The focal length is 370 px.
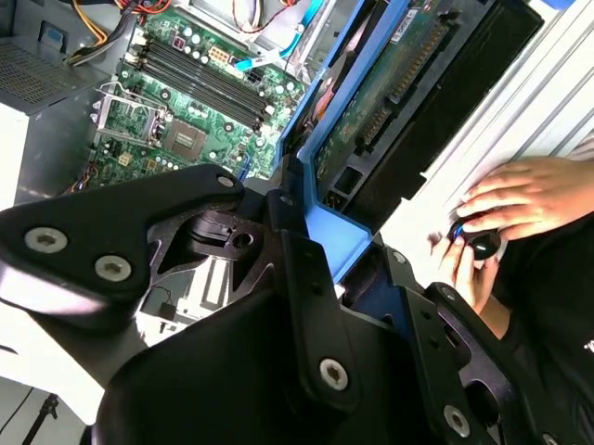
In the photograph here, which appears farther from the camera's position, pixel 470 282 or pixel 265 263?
pixel 470 282

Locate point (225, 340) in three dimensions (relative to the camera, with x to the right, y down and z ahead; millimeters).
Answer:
(-13, 23, 69)

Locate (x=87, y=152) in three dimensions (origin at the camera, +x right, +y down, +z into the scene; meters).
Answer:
(-0.239, -0.078, 0.418)

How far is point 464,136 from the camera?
0.45 m

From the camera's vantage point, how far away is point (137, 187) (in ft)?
0.29

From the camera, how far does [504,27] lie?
0.316ft

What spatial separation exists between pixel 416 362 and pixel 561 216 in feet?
1.52

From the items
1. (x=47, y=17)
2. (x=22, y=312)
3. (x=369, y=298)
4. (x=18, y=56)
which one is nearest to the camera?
(x=22, y=312)

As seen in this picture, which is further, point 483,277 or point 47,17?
point 483,277

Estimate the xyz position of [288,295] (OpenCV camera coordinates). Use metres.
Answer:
(-0.002, 0.016, 0.079)

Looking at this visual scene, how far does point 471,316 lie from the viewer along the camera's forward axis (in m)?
0.12

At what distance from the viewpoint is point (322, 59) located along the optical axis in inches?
14.91

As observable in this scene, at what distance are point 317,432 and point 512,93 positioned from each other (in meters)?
0.47

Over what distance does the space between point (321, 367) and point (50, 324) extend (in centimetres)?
4.8

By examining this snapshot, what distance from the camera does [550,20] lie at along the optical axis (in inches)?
15.13

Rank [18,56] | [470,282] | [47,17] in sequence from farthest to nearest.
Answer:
[470,282]
[47,17]
[18,56]

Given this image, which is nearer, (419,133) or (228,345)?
(228,345)

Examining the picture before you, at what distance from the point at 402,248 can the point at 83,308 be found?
50.6 centimetres

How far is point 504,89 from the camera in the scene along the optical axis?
418mm

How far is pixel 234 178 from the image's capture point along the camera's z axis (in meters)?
0.12

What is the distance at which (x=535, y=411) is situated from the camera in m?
0.09

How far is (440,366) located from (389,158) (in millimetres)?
65

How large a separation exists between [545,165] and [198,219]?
47.9 cm
